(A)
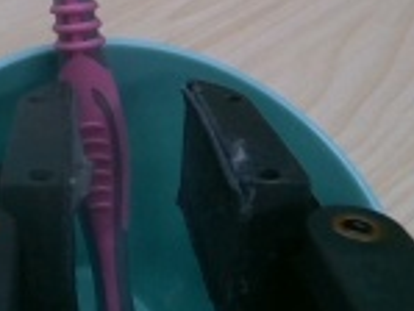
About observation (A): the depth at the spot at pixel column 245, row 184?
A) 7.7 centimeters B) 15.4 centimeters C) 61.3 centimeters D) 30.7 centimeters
A
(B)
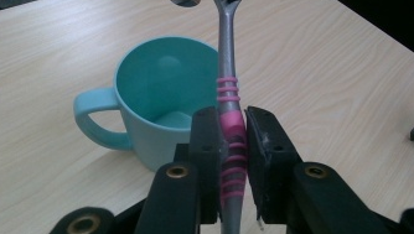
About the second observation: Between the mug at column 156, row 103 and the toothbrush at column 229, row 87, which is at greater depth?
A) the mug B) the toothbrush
A
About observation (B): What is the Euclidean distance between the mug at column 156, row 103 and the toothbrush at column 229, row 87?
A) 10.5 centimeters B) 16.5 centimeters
B
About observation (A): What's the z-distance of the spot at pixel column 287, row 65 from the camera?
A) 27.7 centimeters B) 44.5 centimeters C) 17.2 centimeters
A
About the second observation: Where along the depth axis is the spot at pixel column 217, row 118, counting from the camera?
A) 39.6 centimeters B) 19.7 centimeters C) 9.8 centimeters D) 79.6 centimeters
C
